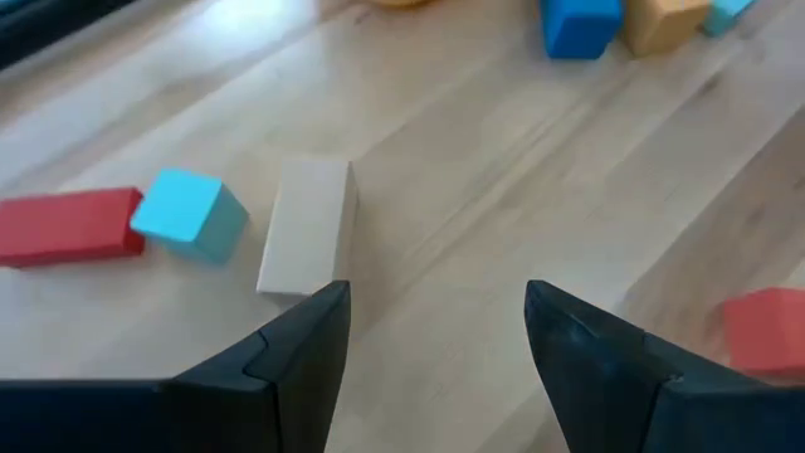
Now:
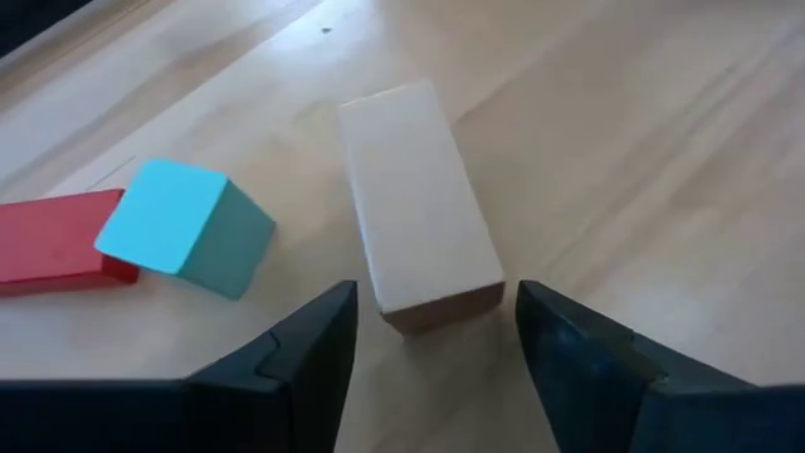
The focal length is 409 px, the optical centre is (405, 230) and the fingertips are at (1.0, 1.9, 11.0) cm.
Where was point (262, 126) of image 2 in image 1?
[236, 143]
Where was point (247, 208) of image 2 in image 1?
[233, 203]
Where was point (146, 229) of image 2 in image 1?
[169, 215]
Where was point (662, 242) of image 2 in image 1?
[490, 231]
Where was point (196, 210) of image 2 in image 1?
[204, 204]
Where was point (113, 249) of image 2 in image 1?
[149, 227]
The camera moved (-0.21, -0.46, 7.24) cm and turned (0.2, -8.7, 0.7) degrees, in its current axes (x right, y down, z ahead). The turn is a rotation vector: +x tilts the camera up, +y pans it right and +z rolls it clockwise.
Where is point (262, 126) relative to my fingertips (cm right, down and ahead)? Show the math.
Same point in image 1: (236, 143)
Lens distortion: small
Corrected for the turn = (236, 143) rotated by (-0.2, 8.7, -0.7) degrees = (304, 150)
Disparity in x = 304 - 262 = 42 px
Pixels from centre = 304 - 405 = -101 px
Depth = (focal length * move right - pixels from centre * move ahead) / disparity = (409 * (-0.21) - (-101) * 7.24) / 42 = (-85.89 - (-731.24)) / 42 = 645.35 / 42 = 15.4 cm
Right of the camera = (x - centre x) * depth / focal length = (262 - 405) * 15.4 / 409 = -5.4 cm
Down from the camera = (y - centre y) * depth / focal length = (126 - 230) * 15.4 / 409 = -3.9 cm
From the fingertips = (right, down, depth) - fingertips = (-5.4, -3.9, 15.4) - (1.0, 1.9, 11.0) = (-6.4, -5.8, 4.4) cm
Would closing now pinch that exact spot? no
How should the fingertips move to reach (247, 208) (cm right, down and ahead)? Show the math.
Same point in image 1: (233, 203)
Lens distortion: small
Corrected for the turn = (233, 203) rotated by (-0.2, 8.7, -0.7) degrees = (302, 207)
Disparity in x = 302 - 247 = 55 px
Pixels from centre = 302 - 405 = -103 px
Depth = (focal length * move right - pixels from centre * move ahead) / disparity = (409 * (-0.21) - (-103) * 7.24) / 55 = (-85.89 - (-745.72)) / 55 = 659.83 / 55 = 12.0 cm
Right of the camera = (x - centre x) * depth / focal length = (247 - 405) * 12.0 / 409 = -4.6 cm
Down from the camera = (y - centre y) * depth / focal length = (208 - 230) * 12.0 / 409 = -0.6 cm
From the fingertips = (right, down, depth) - fingertips = (-4.6, -0.6, 12.0) - (1.0, 1.9, 11.0) = (-5.6, -2.5, 1.0) cm
Would closing now pinch that exact spot? no
